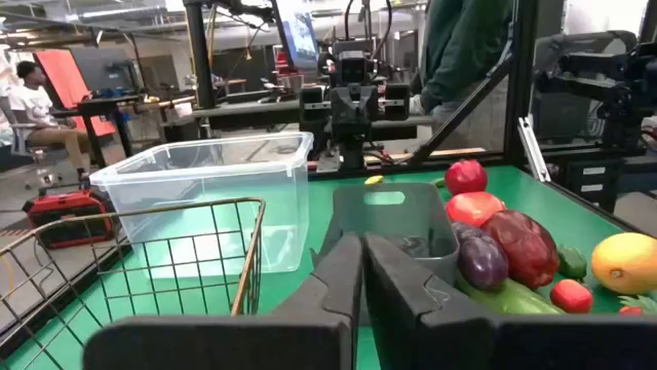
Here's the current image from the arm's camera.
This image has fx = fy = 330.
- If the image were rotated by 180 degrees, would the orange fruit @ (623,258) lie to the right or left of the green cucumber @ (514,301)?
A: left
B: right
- A
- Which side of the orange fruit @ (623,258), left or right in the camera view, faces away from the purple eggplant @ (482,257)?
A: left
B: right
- B
